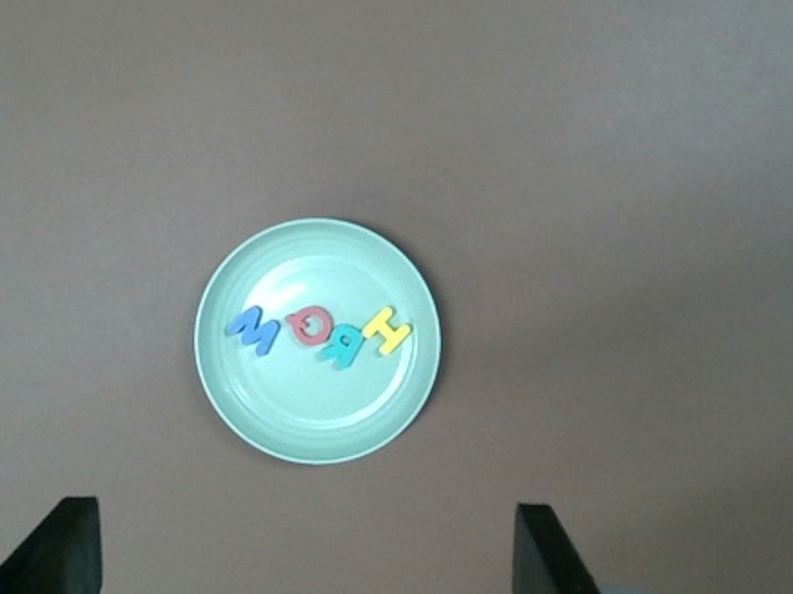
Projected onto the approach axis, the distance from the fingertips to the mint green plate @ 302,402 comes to 42.1 centimeters.
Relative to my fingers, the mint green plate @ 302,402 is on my left.
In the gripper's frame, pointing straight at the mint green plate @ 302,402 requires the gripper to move down.
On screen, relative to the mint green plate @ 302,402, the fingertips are lower.
